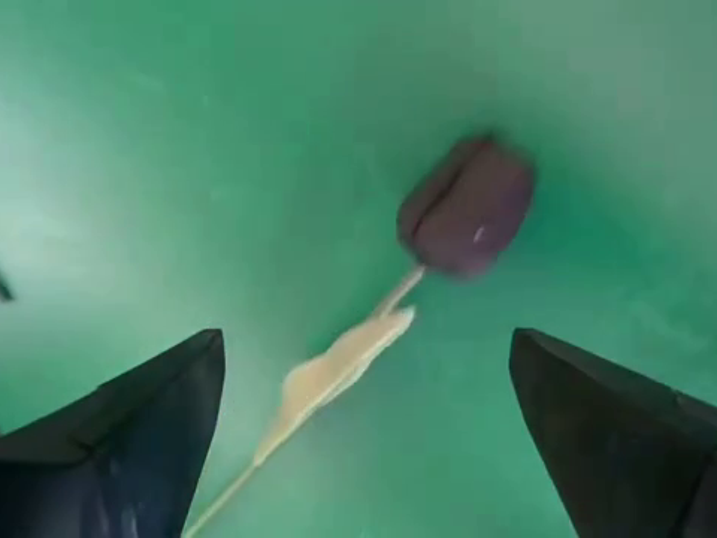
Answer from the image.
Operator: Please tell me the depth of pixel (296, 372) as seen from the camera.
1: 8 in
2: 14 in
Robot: 1: 8 in
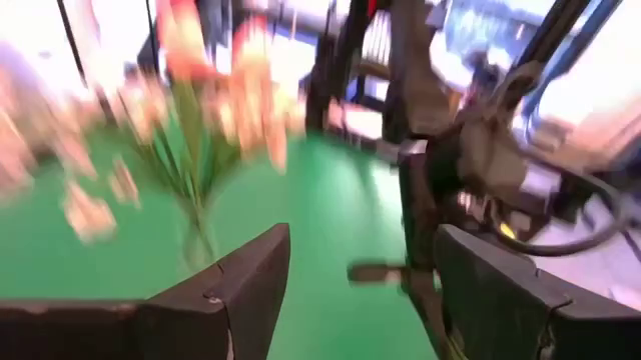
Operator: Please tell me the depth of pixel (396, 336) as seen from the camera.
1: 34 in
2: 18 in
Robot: 2: 18 in
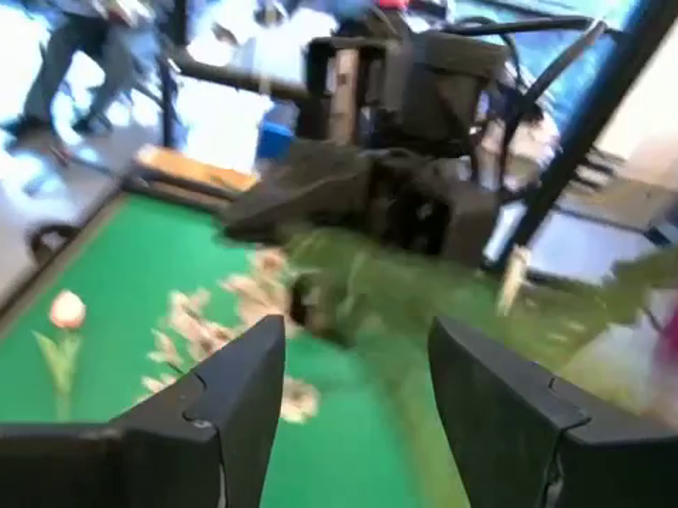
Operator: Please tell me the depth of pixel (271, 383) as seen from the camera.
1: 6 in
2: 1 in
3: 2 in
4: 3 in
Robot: 4: 3 in
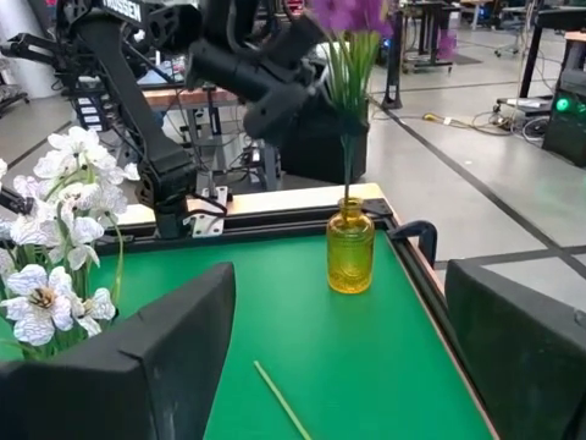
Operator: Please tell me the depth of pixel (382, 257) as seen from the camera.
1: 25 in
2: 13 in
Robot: 1: 25 in
